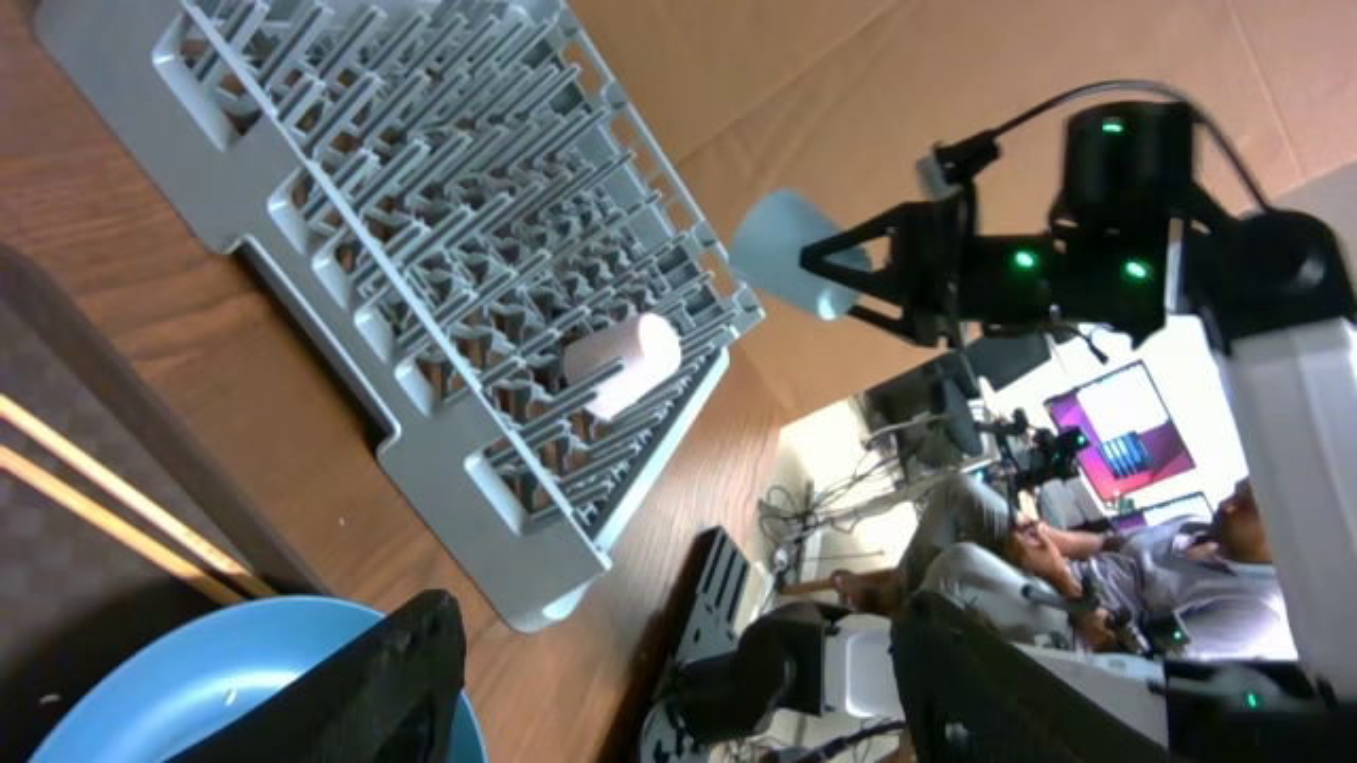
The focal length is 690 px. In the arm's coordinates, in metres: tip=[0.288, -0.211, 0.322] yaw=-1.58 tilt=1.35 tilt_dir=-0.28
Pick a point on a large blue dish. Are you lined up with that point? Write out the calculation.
Large blue dish: at (219, 664)
Going straight down, the gripper lands: below the image
Gap right in the image ≈ 0.038 m
Gap up in the image ≈ 0.082 m
Image right, in the arm's axes = (cos(yaw), sin(yaw)) = (cos(-1.58), sin(-1.58)) = (-0.009, -1.000)
Image up, in the arm's axes = (-sin(yaw), cos(yaw)) = (1.000, -0.009)
Move = gap right × image right + gap up × image up = 0.038 × (-0.009, -1.000) + 0.082 × (1.000, -0.009) = (0.082, -0.039) m
Target = tip + move = (0.288, -0.211) + (0.082, -0.039) = (0.370, -0.250) m
Length of the move = √(0.082² + (-0.039)²) = 0.091 m
Lined up (within 0.02 m)? 0.091 ≥ 0.02, so no
